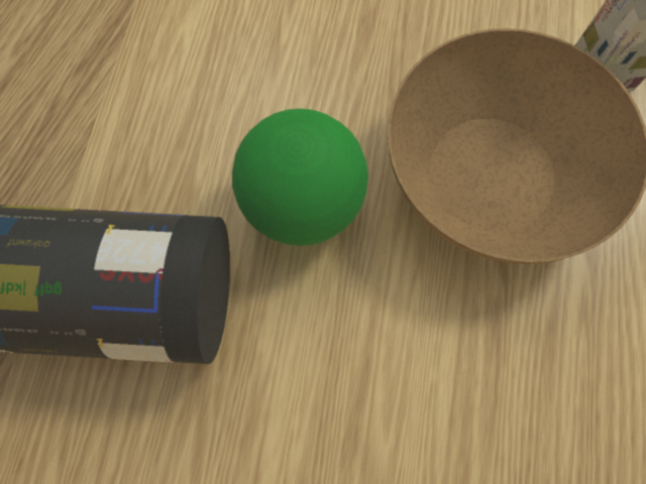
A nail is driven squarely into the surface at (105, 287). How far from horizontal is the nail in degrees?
74
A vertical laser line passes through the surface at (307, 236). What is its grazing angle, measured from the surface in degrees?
9
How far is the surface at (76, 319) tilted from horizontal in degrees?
38
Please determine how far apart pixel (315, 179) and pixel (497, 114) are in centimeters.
13.7
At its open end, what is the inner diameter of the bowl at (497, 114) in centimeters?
12.3
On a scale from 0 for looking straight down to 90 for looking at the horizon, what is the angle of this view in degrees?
18
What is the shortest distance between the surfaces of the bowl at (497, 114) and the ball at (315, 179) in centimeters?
1.1
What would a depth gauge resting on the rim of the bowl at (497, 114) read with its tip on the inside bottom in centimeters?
4.2
